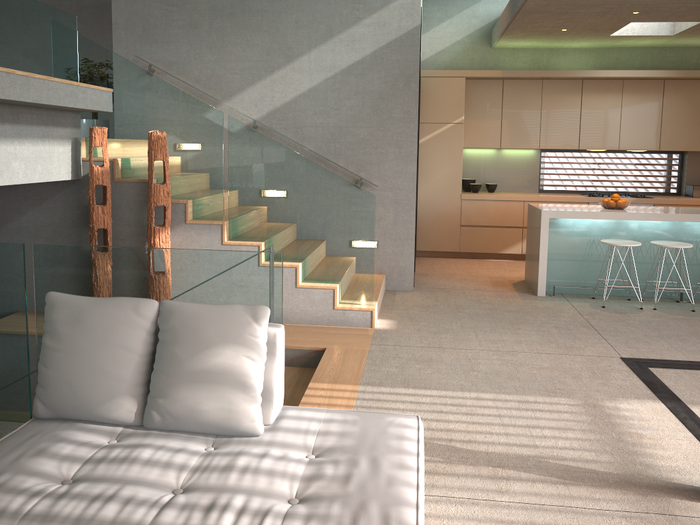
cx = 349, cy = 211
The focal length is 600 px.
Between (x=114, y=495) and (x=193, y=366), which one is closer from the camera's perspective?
(x=114, y=495)

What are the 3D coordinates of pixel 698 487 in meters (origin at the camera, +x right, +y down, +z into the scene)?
(1.57, 1.24, 2.73)

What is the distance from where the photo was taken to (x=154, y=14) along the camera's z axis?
6.46 meters

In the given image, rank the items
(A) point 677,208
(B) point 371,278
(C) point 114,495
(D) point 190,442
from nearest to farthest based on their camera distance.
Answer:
1. (C) point 114,495
2. (D) point 190,442
3. (B) point 371,278
4. (A) point 677,208

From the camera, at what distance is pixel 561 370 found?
4.15 metres

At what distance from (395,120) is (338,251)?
5.95 ft

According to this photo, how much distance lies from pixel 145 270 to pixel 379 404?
1551 mm

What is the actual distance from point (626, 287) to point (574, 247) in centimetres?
68

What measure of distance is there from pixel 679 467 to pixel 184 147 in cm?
418

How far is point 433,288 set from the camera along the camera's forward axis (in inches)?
259

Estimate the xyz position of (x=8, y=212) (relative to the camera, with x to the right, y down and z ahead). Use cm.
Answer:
(-303, 1, 536)

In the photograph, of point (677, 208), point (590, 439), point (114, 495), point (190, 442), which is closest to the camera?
point (114, 495)

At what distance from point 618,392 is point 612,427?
55 cm

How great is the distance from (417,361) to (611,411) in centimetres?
130

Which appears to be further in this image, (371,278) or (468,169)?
(468,169)

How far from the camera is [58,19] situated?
4694 millimetres

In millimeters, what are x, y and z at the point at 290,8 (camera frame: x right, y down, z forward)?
(-615, -2113, 6282)

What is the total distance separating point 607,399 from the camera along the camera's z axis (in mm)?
3680

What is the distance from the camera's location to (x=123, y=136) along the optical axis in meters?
5.25

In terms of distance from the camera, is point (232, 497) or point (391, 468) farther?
point (391, 468)

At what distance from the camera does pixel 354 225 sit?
5.09m

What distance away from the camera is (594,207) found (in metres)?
6.58

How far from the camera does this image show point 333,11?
6232mm
